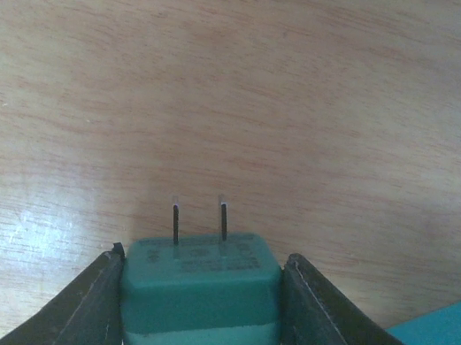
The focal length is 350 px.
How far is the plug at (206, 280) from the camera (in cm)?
8.6
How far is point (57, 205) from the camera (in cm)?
10.2
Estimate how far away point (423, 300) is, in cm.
11.9
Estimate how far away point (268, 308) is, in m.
0.084
